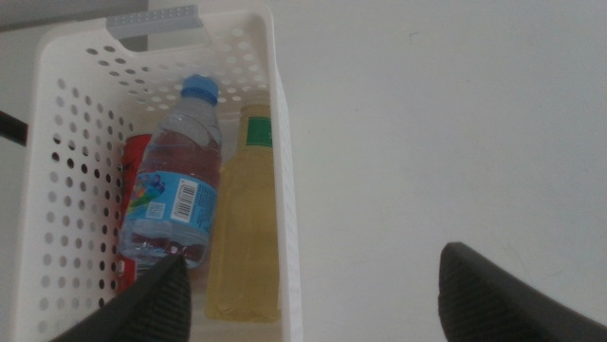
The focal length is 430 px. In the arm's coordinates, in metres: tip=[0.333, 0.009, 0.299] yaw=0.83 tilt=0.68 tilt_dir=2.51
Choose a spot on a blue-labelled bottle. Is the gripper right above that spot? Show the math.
Blue-labelled bottle: at (169, 215)
Where the gripper would land: (340, 301)
Gap right in the image ≈ -0.117 m
Gap up in the image ≈ 0.061 m
Image right, in the arm's axes = (cos(yaw), sin(yaw)) = (cos(0.83), sin(0.83)) = (0.675, 0.738)
Image up, in the arm's axes = (-sin(yaw), cos(yaw)) = (-0.738, 0.675)
Move = gap right · image right + gap up · image up = -0.117 · (0.675, 0.738) + 0.061 · (-0.738, 0.675) = (-0.124, -0.045) m
New position = tip + move = (0.333, 0.009) + (-0.124, -0.045) = (0.209, -0.036) m
Distance to move = √((-0.124)² + (-0.045)²) = 0.132 m
Lined up (within 0.02 m)? 0.132 ≥ 0.02, so no
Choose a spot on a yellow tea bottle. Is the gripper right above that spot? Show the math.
Yellow tea bottle: at (243, 272)
Where the gripper would land: (340, 301)
Gap right in the image ≈ -0.075 m
Gap up in the image ≈ 0.023 m
Image right, in the arm's axes = (cos(yaw), sin(yaw)) = (cos(0.83), sin(0.83)) = (0.675, 0.738)
Image up, in the arm's axes = (-sin(yaw), cos(yaw)) = (-0.738, 0.675)
Move = gap right · image right + gap up · image up = -0.075 · (0.675, 0.738) + 0.023 · (-0.738, 0.675) = (-0.068, -0.040) m
New position = tip + move = (0.333, 0.009) + (-0.068, -0.040) = (0.265, -0.031) m
Distance to move = √((-0.068)² + (-0.040)²) = 0.079 m
Lined up (within 0.02 m)? 0.079 ≥ 0.02, so no
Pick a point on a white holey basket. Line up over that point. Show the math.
White holey basket: at (106, 86)
Where the gripper would land: (340, 301)
Gap right in the image ≈ -0.192 m
Gap up in the image ≈ 0.182 m
Image right, in the arm's axes = (cos(yaw), sin(yaw)) = (cos(0.83), sin(0.83)) = (0.675, 0.738)
Image up, in the arm's axes = (-sin(yaw), cos(yaw)) = (-0.738, 0.675)
Move = gap right · image right + gap up · image up = -0.192 · (0.675, 0.738) + 0.182 · (-0.738, 0.675) = (-0.264, -0.019) m
New position = tip + move = (0.333, 0.009) + (-0.264, -0.019) = (0.069, -0.010) m
Distance to move = √((-0.264)² + (-0.019)²) = 0.265 m
Lined up to begin with (within 0.02 m)? 0.265 ≥ 0.02, so no
